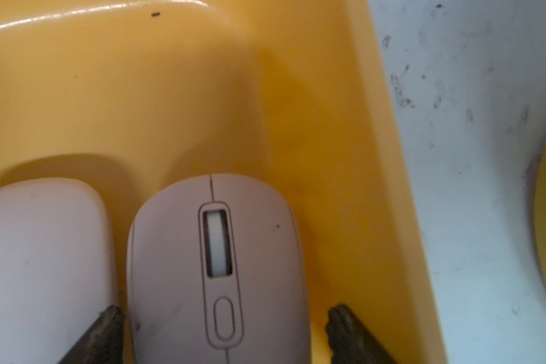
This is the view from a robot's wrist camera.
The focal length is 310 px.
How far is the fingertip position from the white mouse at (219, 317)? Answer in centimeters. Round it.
1 cm
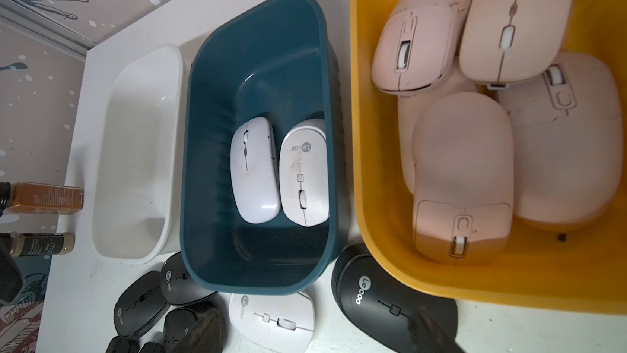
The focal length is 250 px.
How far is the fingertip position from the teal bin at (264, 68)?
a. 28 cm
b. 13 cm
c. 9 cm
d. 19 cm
a
